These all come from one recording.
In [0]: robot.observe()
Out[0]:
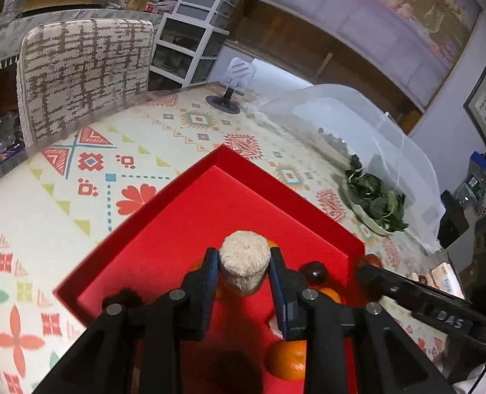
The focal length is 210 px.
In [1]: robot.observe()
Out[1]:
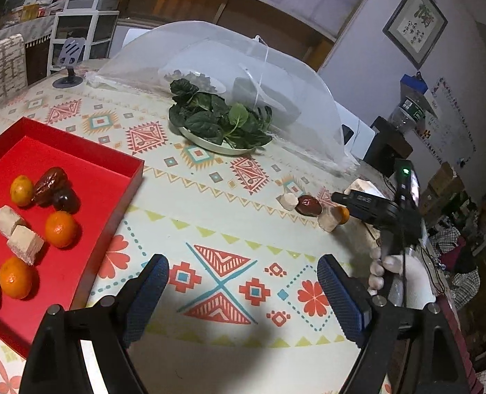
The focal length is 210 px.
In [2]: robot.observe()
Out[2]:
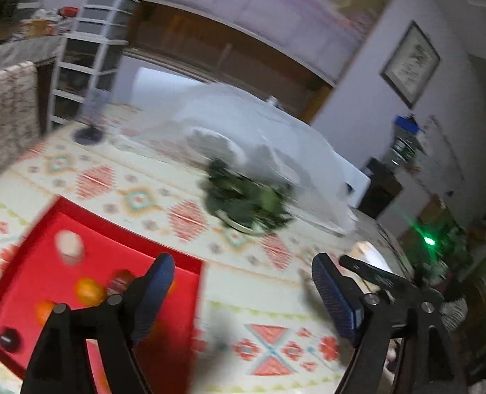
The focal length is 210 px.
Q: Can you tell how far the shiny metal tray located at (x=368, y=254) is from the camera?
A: 0.47 m.
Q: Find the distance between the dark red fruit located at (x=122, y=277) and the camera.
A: The depth is 0.19 m.
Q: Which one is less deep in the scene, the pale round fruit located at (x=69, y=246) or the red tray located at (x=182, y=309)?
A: The pale round fruit is nearer.
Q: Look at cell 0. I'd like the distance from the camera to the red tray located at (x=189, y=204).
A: I'd estimate 0.21 m.
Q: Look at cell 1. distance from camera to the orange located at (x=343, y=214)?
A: It's about 0.34 m away.
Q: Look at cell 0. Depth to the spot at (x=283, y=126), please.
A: The depth is 0.46 m.
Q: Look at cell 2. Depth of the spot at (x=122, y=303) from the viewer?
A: The depth is 0.07 m.
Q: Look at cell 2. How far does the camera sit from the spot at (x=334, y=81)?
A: It's 1.23 m away.
